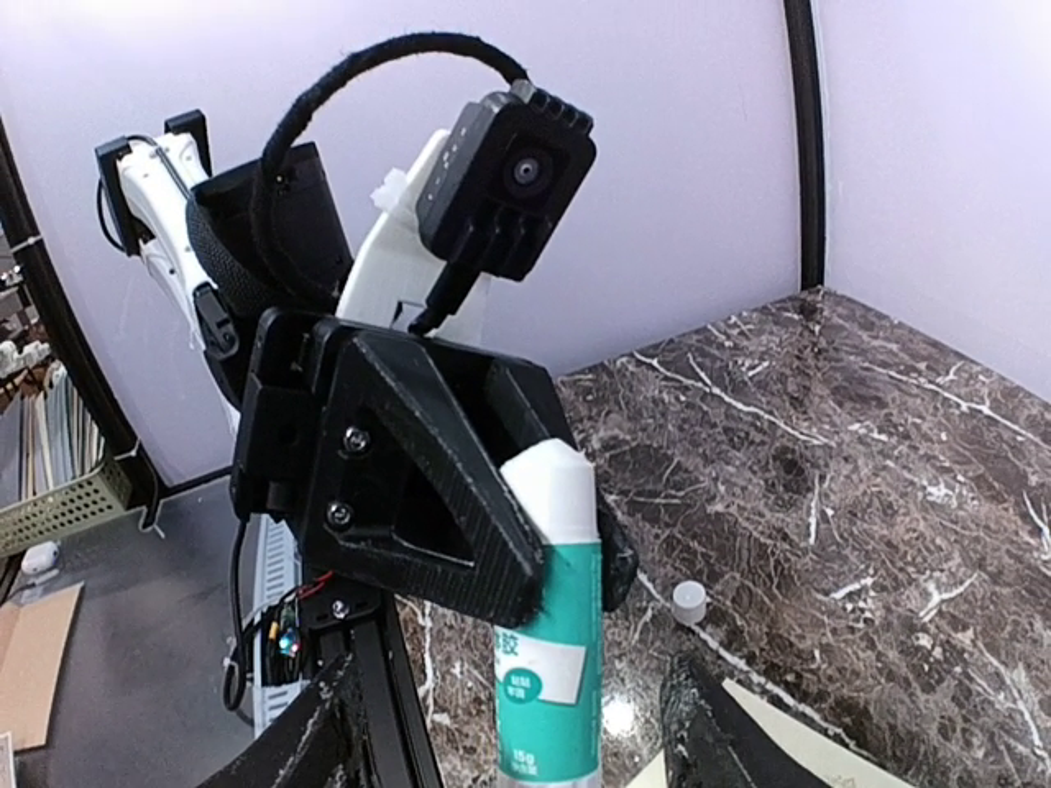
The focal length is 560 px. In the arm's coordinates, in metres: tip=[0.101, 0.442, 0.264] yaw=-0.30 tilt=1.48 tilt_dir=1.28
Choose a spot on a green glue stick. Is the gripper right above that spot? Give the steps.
Green glue stick: at (549, 660)
Spot straight below the gripper: (519, 700)
Error right in the picture ≈ 0.007 m
Error up in the picture ≈ 0.005 m
Picture right, in the arm's axes = (cos(yaw), sin(yaw)) = (cos(-0.30), sin(-0.30)) = (0.955, -0.296)
Picture up, in the arm's axes = (-sin(yaw), cos(yaw)) = (0.296, 0.955)
Move = error right × picture right + error up × picture up = 0.007 × (0.955, -0.296) + 0.005 × (0.296, 0.955) = (0.008, 0.003) m
Goal = tip + move = (0.101, 0.442) + (0.008, 0.003) = (0.109, 0.445) m
Distance to move = √(0.008² + 0.003²) = 0.009 m
Lined up (within 0.02 m)? 0.009 < 0.02, so yes
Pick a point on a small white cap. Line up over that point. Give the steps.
Small white cap: at (687, 598)
Spot straight below the gripper: (519, 700)
Error right in the picture ≈ 0.084 m
Error up in the picture ≈ 0.184 m
Picture right, in the arm's axes = (cos(yaw), sin(yaw)) = (cos(-0.30), sin(-0.30)) = (0.955, -0.296)
Picture up, in the arm's axes = (-sin(yaw), cos(yaw)) = (0.296, 0.955)
Move = error right × picture right + error up × picture up = 0.084 × (0.955, -0.296) + 0.184 × (0.296, 0.955) = (0.135, 0.151) m
Goal = tip + move = (0.101, 0.442) + (0.135, 0.151) = (0.236, 0.593) m
Distance to move = √(0.135² + 0.151²) = 0.203 m
Already lined up (within 0.02 m)? 0.203 ≥ 0.02, so no
